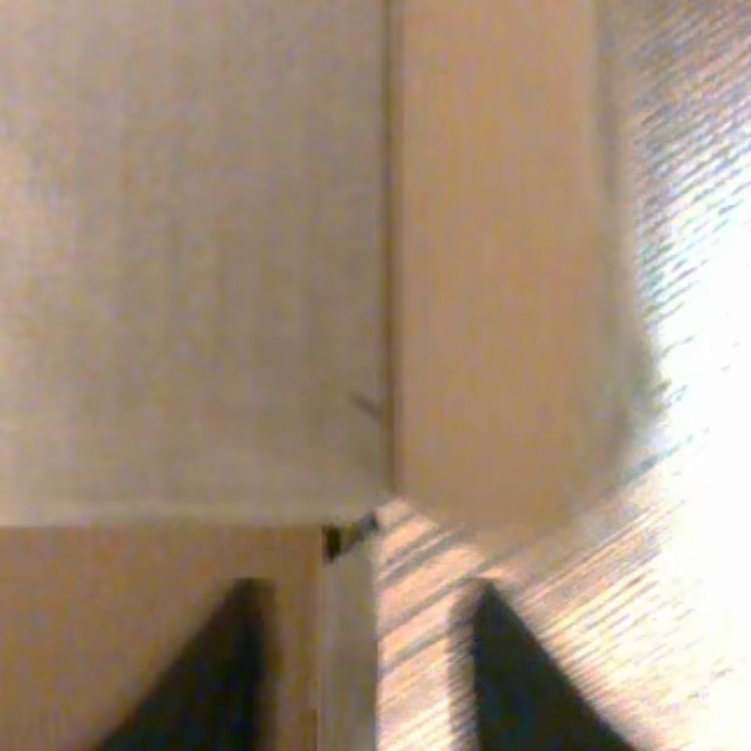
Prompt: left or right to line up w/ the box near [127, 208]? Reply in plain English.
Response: Left, no doubt.

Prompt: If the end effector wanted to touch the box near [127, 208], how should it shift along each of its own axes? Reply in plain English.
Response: It's 49 mm left, 30 mm up and 78 mm forward in the gripper's frame.

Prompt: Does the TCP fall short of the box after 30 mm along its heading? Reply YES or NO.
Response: YES

